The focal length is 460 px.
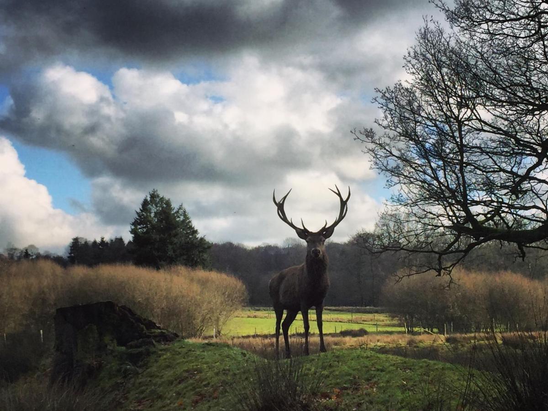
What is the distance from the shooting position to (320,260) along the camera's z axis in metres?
9.94

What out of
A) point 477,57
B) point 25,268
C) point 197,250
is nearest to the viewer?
point 477,57

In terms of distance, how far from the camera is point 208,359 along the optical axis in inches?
338

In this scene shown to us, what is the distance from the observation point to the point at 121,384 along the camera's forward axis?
8649 mm

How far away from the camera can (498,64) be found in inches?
403

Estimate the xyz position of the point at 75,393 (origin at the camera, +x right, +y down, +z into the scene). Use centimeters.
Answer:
(-307, 291, 718)

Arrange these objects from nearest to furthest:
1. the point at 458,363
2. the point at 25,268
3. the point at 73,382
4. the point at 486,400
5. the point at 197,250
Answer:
the point at 486,400, the point at 458,363, the point at 73,382, the point at 25,268, the point at 197,250

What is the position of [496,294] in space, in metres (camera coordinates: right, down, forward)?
(18.05, 7.21, 37.65)

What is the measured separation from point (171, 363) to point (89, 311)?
96.4 inches

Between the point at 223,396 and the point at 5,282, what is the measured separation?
2867 cm

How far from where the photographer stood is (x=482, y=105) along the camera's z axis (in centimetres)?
1062

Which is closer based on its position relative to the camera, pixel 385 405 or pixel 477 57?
pixel 385 405

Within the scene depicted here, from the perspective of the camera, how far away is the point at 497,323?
543 cm

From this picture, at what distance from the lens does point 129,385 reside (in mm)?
8563

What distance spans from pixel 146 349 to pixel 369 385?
202 inches

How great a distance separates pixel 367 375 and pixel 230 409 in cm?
195

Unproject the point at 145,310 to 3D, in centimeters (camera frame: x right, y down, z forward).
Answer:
(-831, 681, 3003)

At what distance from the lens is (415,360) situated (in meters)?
7.21

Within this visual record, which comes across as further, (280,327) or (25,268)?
(25,268)

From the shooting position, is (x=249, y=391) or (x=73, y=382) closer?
(x=249, y=391)

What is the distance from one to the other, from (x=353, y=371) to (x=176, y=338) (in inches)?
195

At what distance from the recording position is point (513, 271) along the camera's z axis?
42.1m

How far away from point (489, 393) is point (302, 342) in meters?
3.42
